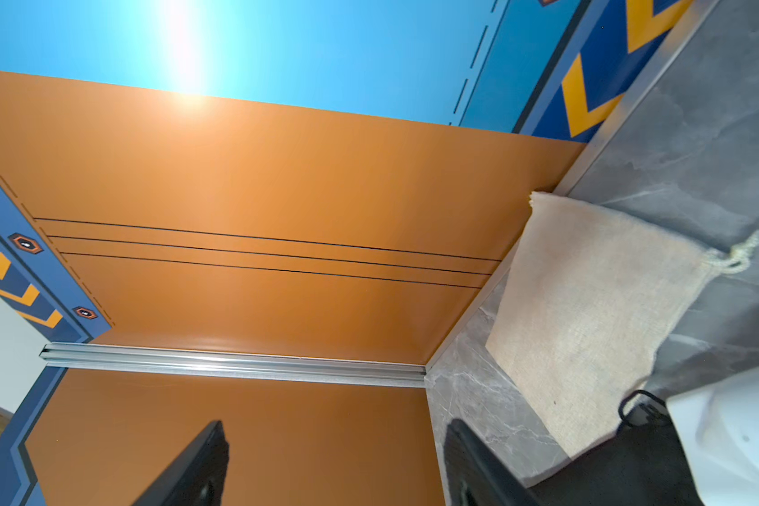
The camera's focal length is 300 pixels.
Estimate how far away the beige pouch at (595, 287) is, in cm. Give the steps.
True size: about 19.7 cm
Edges: (524, 229), (662, 341)
Size in pixels = sqrt((662 - 524)^2 + (341 - 229)^2) = 178 px
Depth = focal length * true size / size in pixels = 300 * 19.7 / 178 = 33.2 cm
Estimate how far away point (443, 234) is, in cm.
48.0
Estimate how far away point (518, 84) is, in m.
0.326
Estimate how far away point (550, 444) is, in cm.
36.2
